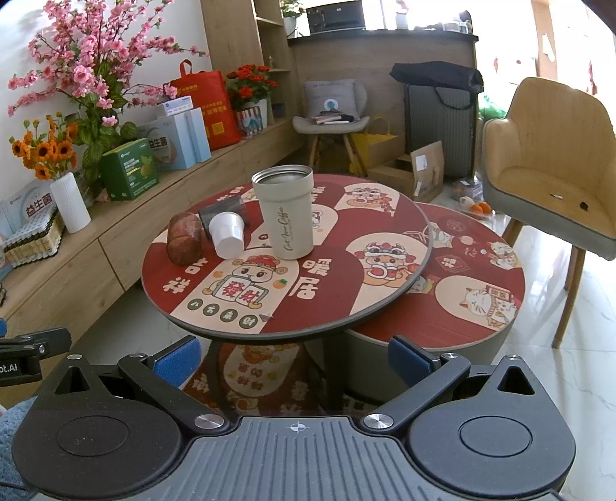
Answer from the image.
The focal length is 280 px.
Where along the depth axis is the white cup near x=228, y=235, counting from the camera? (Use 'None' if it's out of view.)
46.5 centimetres.
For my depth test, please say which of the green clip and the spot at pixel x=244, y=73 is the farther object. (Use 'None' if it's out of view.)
None
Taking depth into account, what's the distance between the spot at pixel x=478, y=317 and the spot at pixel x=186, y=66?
150.9 centimetres.
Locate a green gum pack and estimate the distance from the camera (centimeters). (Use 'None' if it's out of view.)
None
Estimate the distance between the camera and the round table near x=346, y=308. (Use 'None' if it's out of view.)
36.5 centimetres.
